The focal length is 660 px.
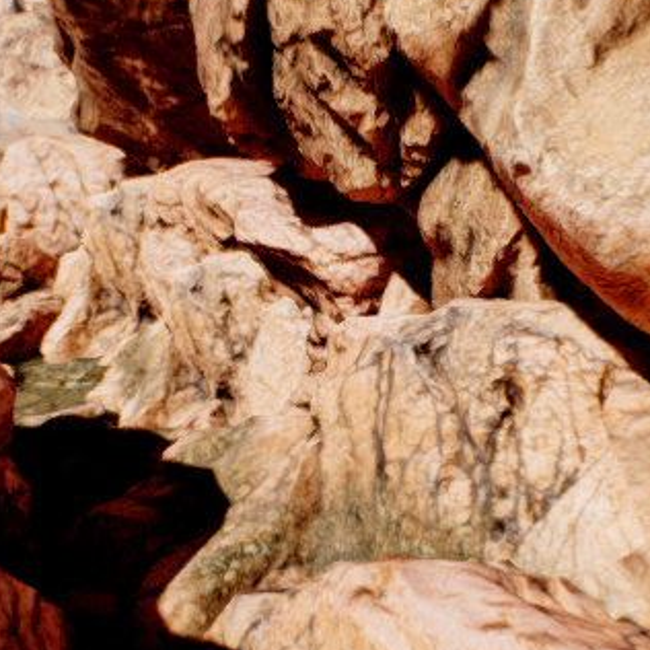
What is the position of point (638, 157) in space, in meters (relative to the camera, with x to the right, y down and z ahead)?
(5.24, -2.76, 11.07)

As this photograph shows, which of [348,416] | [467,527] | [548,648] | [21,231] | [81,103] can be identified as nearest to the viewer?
[548,648]

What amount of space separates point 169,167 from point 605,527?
29.5 m

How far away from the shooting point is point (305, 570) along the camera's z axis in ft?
52.5

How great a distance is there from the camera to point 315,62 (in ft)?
56.3

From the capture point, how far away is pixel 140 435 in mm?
28214

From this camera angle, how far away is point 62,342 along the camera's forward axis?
122ft

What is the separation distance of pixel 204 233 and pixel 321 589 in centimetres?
1965

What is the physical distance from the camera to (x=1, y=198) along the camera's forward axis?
43.4 m

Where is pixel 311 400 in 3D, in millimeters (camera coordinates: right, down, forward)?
(-353, 2121, 18101)

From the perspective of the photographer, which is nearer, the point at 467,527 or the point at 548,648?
the point at 548,648

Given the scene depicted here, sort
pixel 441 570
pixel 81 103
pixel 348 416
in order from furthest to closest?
pixel 81 103
pixel 348 416
pixel 441 570

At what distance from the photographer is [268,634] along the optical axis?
1245 centimetres

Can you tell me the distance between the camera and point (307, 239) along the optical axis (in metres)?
22.9

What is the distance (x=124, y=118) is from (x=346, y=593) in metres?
28.8

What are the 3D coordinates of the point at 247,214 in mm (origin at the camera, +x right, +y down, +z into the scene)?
(-2795, -3949, 24430)

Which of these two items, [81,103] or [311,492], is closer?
[311,492]

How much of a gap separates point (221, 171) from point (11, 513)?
59.9 feet

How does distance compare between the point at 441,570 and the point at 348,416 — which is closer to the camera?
the point at 441,570

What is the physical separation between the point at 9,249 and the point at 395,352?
101 ft

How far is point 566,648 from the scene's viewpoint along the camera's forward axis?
33.4 feet

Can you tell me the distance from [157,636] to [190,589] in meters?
1.17

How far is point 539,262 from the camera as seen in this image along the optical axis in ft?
54.2
